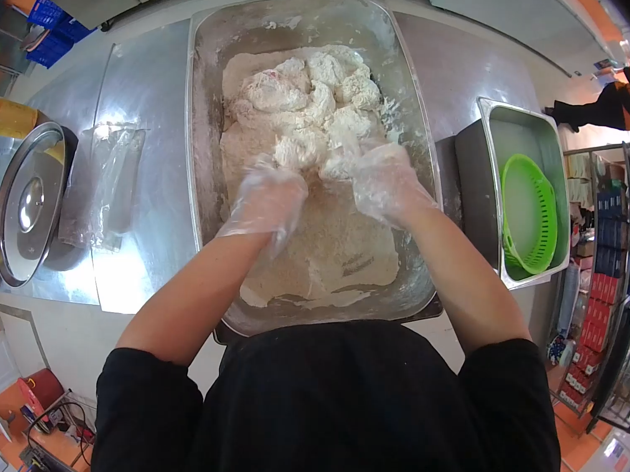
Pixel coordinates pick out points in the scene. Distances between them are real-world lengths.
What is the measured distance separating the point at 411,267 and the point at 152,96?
617 mm

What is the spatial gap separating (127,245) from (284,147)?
0.384 meters

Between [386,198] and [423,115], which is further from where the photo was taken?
[423,115]

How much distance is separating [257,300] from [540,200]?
623 millimetres

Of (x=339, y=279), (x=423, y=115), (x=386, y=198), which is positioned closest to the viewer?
(x=386, y=198)

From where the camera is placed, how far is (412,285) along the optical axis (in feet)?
1.230

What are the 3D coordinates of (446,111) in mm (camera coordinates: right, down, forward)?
(281, -267, 451)

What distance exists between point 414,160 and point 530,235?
0.394 meters

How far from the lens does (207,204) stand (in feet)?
1.045

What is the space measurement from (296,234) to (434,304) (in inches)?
9.69

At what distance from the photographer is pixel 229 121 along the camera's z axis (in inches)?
15.91

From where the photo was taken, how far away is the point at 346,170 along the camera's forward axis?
0.324 metres

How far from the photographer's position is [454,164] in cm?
47.0

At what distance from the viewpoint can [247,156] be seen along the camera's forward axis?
1.275 feet

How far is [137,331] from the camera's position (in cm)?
19.6

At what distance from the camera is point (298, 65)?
377 mm

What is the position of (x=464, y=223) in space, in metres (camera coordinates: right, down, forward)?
(0.308, -0.030, 0.467)

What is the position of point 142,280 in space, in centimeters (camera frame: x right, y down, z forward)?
(-34.6, 8.5, 42.8)

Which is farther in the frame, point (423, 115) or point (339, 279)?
point (339, 279)

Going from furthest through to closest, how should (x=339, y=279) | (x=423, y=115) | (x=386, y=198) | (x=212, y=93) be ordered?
(x=339, y=279), (x=212, y=93), (x=423, y=115), (x=386, y=198)

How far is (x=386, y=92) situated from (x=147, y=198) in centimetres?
48.1

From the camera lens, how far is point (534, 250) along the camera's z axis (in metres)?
0.402
